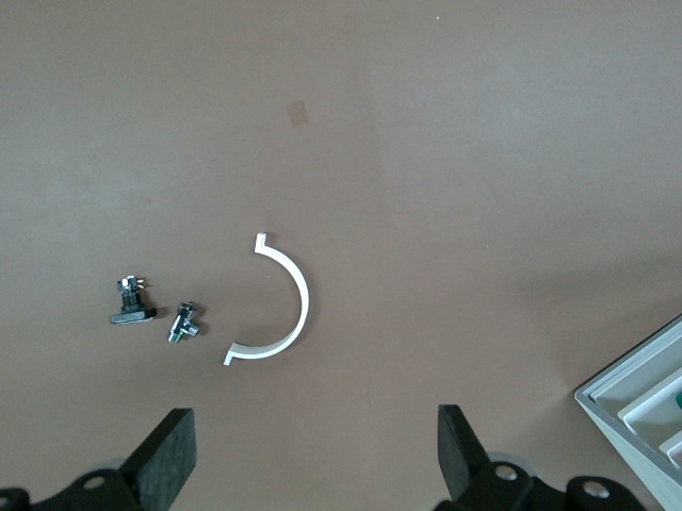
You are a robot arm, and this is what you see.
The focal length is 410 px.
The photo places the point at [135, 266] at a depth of 59.0 centimetres.
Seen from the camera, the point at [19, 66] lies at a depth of 54.5 centimetres.
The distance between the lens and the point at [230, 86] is 54.6 centimetres.
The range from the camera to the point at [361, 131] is 55.4 centimetres.
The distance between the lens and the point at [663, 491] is 50.0 centimetres.
